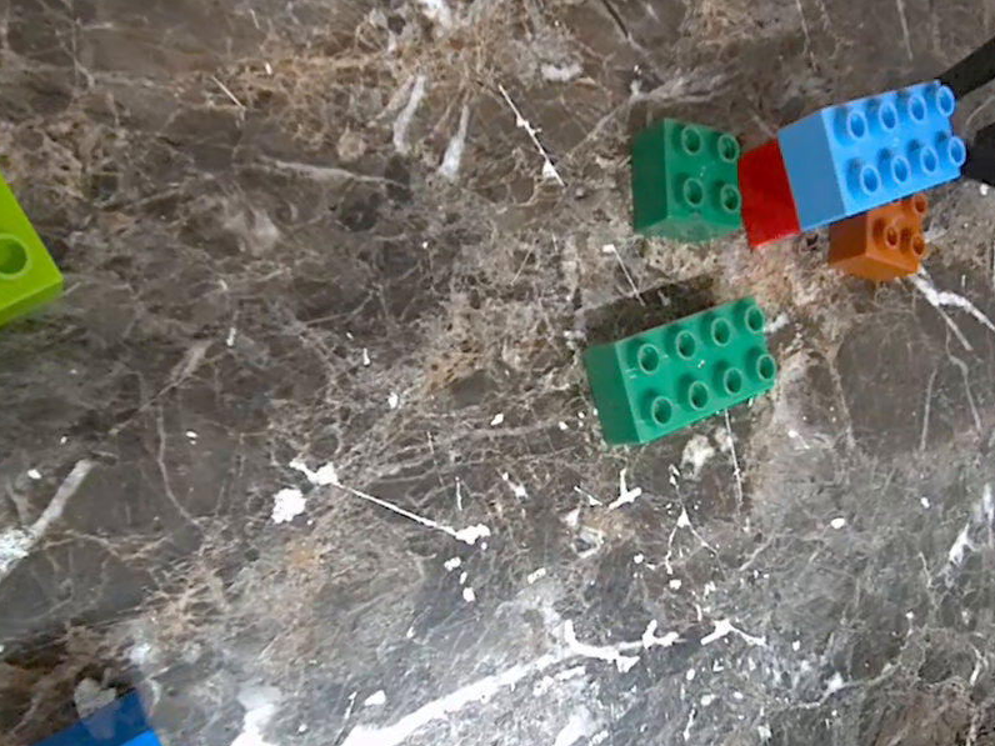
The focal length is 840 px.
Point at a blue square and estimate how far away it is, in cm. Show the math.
Pixel: (874, 149)
Edges: (858, 99), (890, 202)
Span in the image = sqrt((890 - 858)^2 + (202 - 99)^2) = 108 px
Real span ≈ 3.2 cm
Depth = focal length * real span / span in the image = 840 * 3.2 / 108 = 24.9 cm
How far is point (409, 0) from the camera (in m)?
0.252
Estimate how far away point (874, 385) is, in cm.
35.5
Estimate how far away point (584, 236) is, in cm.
28.2
